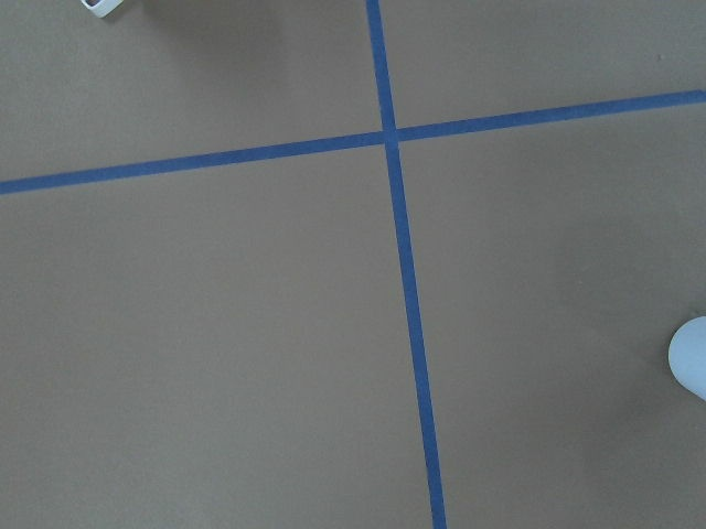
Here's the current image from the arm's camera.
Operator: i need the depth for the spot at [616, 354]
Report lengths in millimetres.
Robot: 381
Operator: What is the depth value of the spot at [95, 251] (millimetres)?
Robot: 389
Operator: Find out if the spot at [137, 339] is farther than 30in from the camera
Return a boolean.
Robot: false
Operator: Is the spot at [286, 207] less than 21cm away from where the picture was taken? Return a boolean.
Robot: false
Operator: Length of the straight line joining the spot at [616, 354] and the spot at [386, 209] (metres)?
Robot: 0.20
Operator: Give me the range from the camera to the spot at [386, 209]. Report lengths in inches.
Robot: 15
